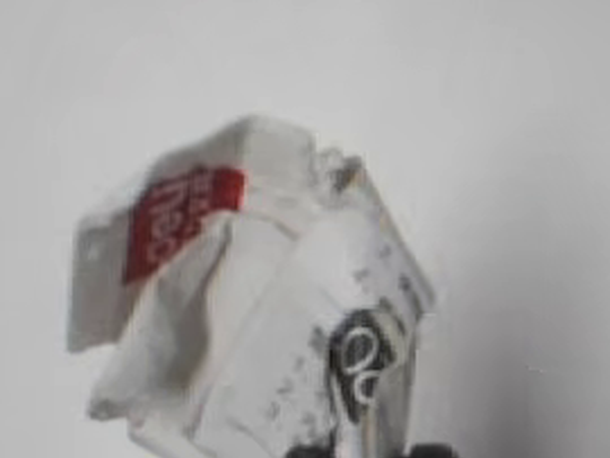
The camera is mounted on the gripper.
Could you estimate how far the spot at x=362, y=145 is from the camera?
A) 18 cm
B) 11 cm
A
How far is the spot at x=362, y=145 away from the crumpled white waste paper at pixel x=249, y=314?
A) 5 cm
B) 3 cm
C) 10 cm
A
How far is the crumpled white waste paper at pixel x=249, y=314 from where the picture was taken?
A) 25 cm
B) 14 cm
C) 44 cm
B
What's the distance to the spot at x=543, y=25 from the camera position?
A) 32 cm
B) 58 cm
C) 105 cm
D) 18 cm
D
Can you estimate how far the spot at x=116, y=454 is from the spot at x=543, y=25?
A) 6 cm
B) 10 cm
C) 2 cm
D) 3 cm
B
